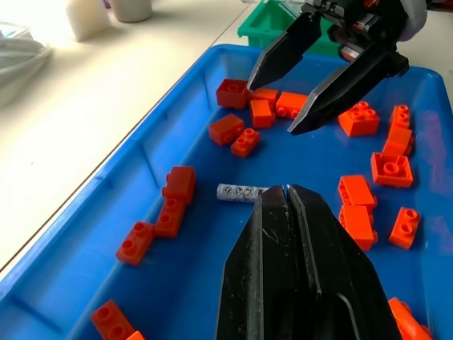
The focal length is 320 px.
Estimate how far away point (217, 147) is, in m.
0.29
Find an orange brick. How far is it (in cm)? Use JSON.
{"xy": [358, 121], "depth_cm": 29.4}
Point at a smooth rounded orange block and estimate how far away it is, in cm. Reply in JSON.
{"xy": [402, 237], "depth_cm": 21.1}
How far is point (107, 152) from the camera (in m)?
0.29
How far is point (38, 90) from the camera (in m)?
0.38
